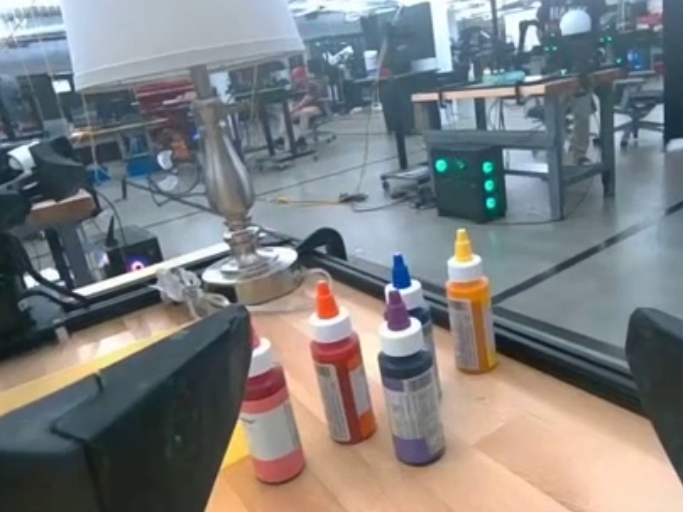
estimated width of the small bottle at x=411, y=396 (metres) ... 0.03
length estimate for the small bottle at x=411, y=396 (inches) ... 5
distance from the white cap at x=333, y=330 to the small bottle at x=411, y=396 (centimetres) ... 7
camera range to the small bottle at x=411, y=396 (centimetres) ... 35
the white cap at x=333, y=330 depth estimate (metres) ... 0.37
